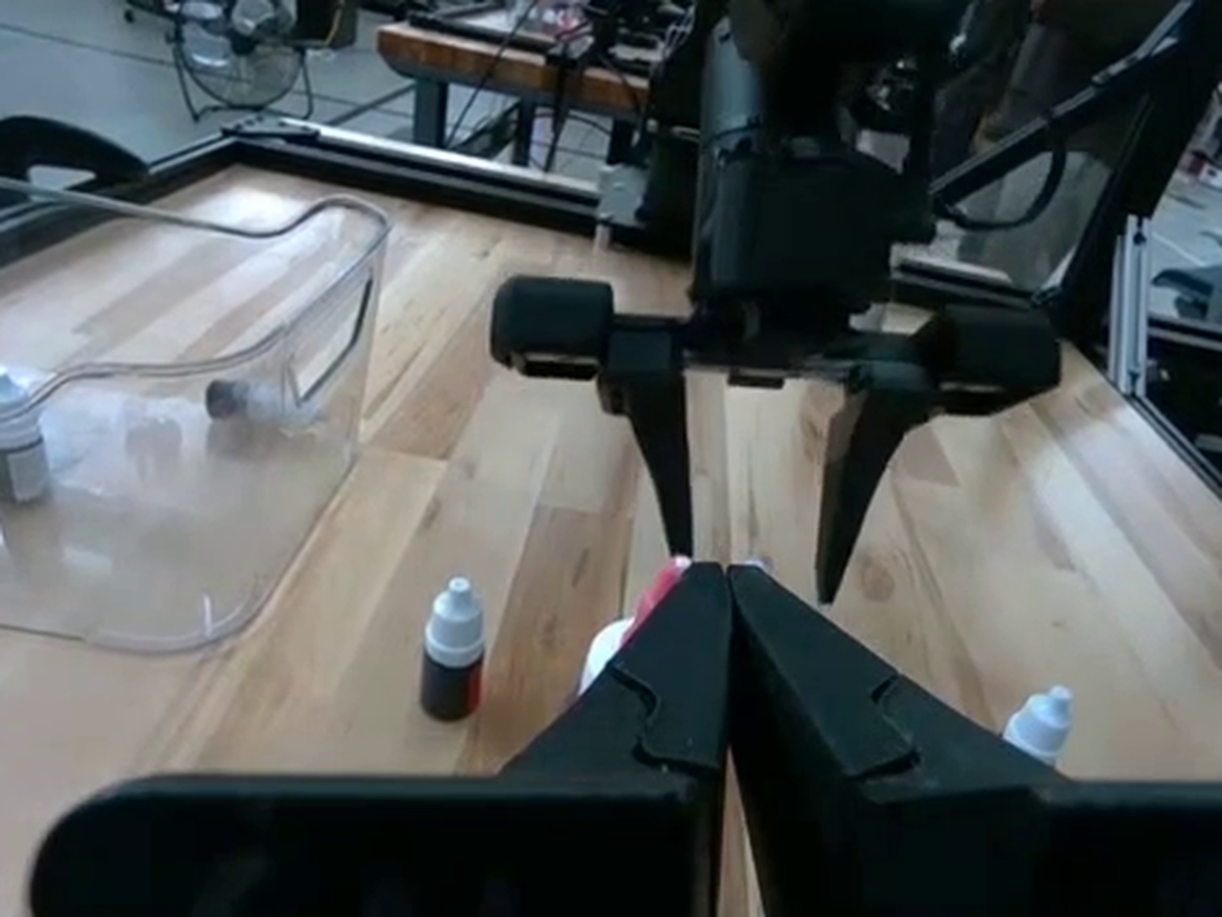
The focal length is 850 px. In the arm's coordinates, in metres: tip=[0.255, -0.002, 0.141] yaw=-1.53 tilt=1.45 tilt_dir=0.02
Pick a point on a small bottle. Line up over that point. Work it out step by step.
Small bottle: pixel (453, 667)
Spot straight below the gripper: below the picture
Offset right in the picture ≈ -0.053 m
Offset up in the picture ≈ 0.112 m
Picture right, in the arm's axes = (cos(yaw), sin(yaw)) = (cos(-1.53), sin(-1.53)) = (0.041, -0.999)
Picture up, in the arm's axes = (-sin(yaw), cos(yaw)) = (0.999, 0.041)
Move = offset right × picture right + offset up × picture up = -0.053 × (0.041, -0.999) + 0.112 × (0.999, 0.041) = (0.110, 0.058) m
Target = tip + move = (0.255, -0.002) + (0.110, 0.058) = (0.365, 0.056) m
Distance to move = √(0.110² + 0.058²) = 0.124 m
Already lined up (within 0.02 m)? 0.124 ≥ 0.02, so no
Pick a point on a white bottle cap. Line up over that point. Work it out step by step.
White bottle cap: pixel (458, 612)
Spot straight below the gripper: below the picture
Offset right in the picture ≈ -0.054 m
Offset up in the picture ≈ 0.116 m
Picture right, in the arm's axes = (cos(yaw), sin(yaw)) = (cos(-1.53), sin(-1.53)) = (0.041, -0.999)
Picture up, in the arm's axes = (-sin(yaw), cos(yaw)) = (0.999, 0.041)
Move = offset right × picture right + offset up × picture up = -0.054 × (0.041, -0.999) + 0.116 × (0.999, 0.041) = (0.114, 0.059) m
Target = tip + move = (0.255, -0.002) + (0.114, 0.059) = (0.369, 0.057) m
Distance to move = √(0.114² + 0.059²) = 0.128 m
Already lined up (within 0.02 m)? 0.128 ≥ 0.02, so no
